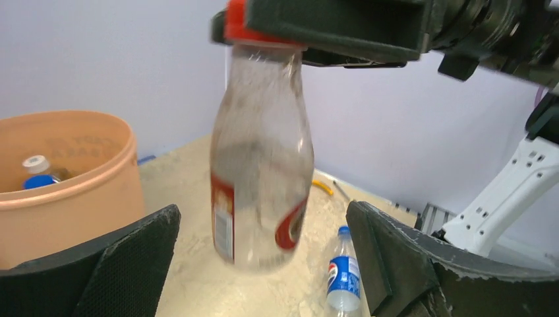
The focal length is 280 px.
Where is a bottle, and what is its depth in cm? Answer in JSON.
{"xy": [261, 153], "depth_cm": 13.6}
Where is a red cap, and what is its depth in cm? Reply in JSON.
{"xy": [237, 32], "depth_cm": 11.8}
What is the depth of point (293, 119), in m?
0.14
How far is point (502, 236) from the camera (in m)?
0.68
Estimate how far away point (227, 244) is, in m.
0.16
